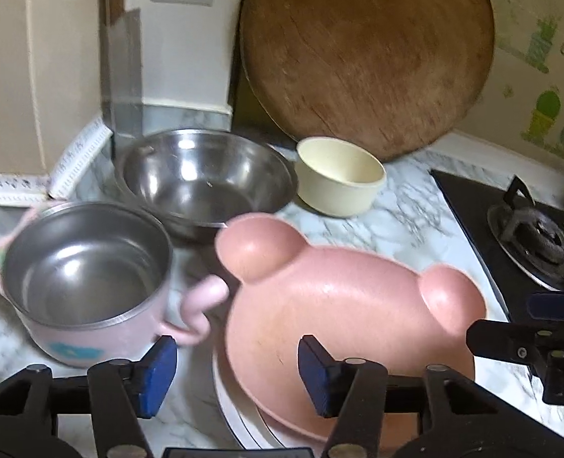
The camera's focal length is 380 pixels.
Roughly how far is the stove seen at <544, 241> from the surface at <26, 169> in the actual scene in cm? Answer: 66.2
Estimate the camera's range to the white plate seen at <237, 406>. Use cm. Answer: 21.5
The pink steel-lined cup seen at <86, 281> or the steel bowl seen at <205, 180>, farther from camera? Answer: steel bowl
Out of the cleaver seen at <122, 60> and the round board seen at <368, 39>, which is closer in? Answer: cleaver
